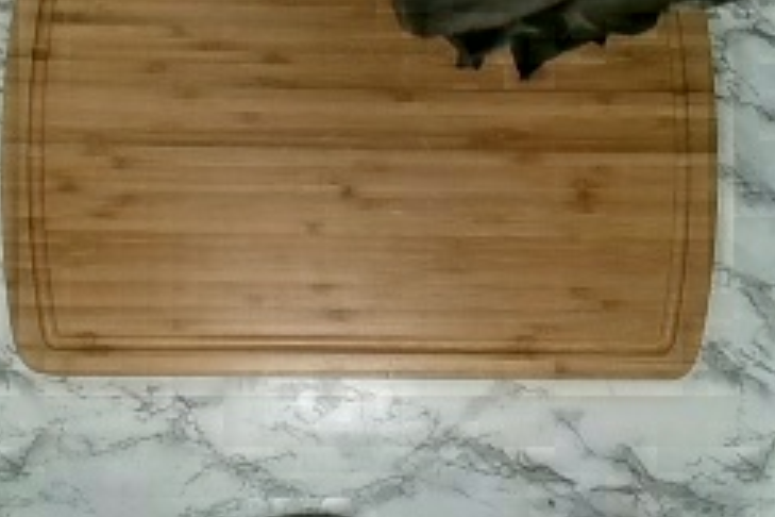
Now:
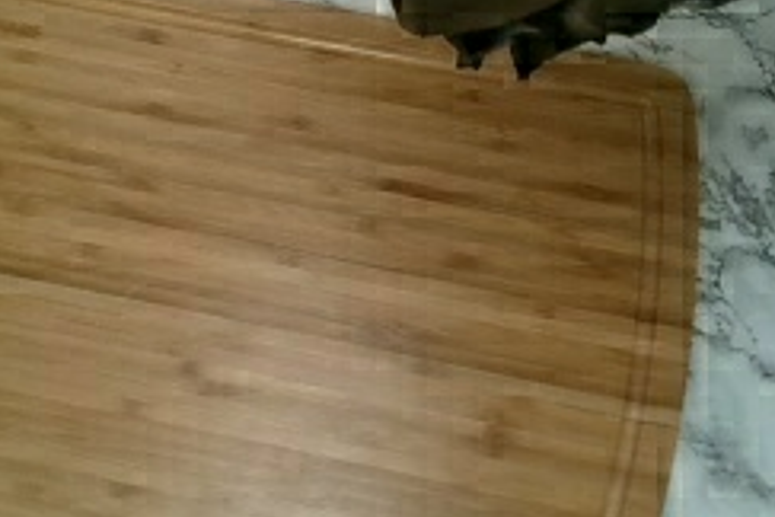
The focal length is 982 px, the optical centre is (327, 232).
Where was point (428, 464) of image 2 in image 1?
[541, 226]
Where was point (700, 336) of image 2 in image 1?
[718, 99]
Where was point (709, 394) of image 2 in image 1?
[732, 139]
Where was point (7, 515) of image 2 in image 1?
[238, 323]
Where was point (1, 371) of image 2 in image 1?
[206, 220]
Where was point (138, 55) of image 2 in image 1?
out of view
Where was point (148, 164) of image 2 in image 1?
[280, 42]
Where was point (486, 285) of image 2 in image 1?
[558, 88]
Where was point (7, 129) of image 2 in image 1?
[163, 33]
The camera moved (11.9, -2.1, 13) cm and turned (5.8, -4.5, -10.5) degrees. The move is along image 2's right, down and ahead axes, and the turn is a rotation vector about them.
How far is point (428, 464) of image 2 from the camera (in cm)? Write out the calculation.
Same point in image 1: (541, 226)
Lens distortion: small
With the camera's turn undone = (541, 226) rotated by (-5.8, 4.5, 10.5) degrees = (613, 374)
Parallax in x = 613 - 428 = 185 px
Pixels from centre = 613 - 327 = 286 px
Depth = (focal length · move right - pixels from centre · move ahead) / parallax = (982 · 11.9 - 286 · 13) / 185 = (11685.8 - 3718) / 185 = 7967.8 / 185 = 43.1 cm
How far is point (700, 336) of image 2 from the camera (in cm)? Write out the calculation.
Same point in image 1: (718, 99)
Lens distortion: small
With the camera's turn undone = (718, 99) rotated by (-5.8, 4.5, 10.5) degrees = (817, 278)
Parallax in x = 817 - 700 = 117 px
Pixels from centre = 817 - 327 = 490 px
Depth = (focal length · move right - pixels from centre · move ahead) / parallax = (982 · 11.9 - 490 · 13) / 117 = (11685.8 - 6370) / 117 = 5315.8 / 117 = 45.4 cm
